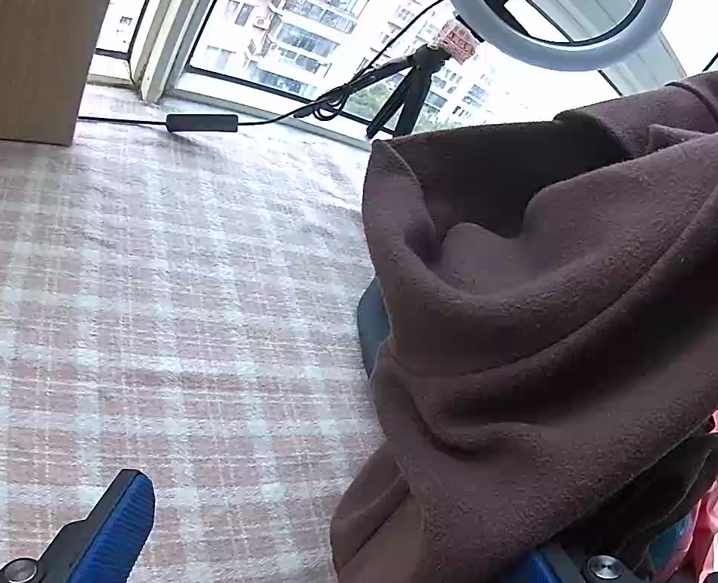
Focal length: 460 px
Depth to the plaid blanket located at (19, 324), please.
0.205 m

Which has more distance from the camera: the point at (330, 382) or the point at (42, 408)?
The point at (330, 382)

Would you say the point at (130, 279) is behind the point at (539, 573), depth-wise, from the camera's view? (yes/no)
Yes

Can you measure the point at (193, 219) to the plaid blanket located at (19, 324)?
0.161 m

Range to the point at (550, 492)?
0.078 m

